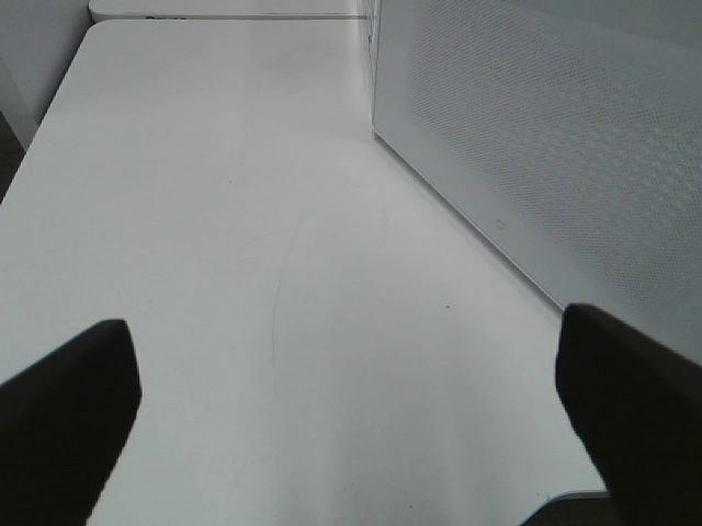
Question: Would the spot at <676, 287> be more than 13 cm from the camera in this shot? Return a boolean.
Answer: true

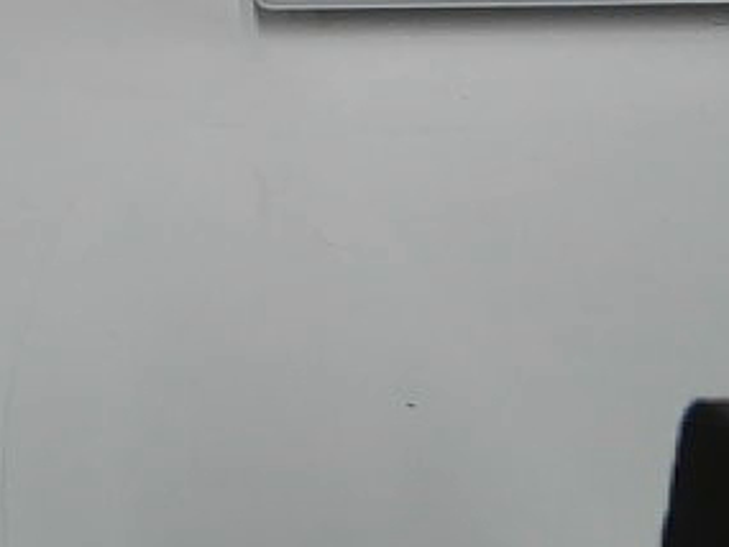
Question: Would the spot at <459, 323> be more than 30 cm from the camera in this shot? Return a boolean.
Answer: true

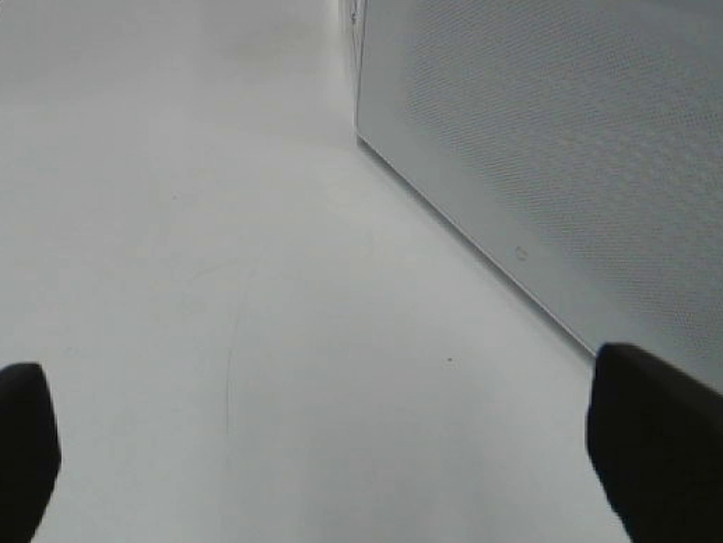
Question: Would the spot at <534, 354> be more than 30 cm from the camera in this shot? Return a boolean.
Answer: true

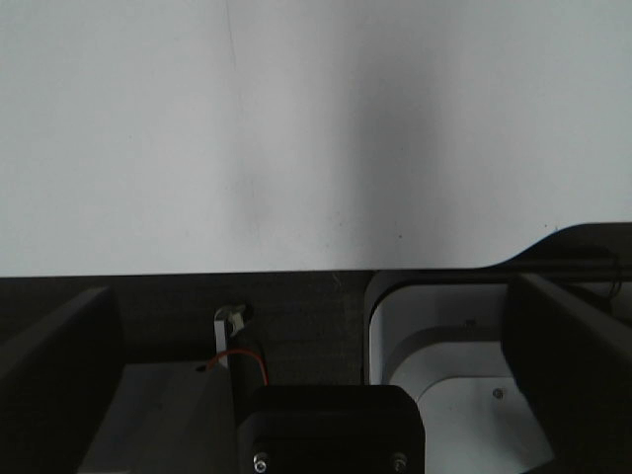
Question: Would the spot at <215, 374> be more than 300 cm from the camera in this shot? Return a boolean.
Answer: false

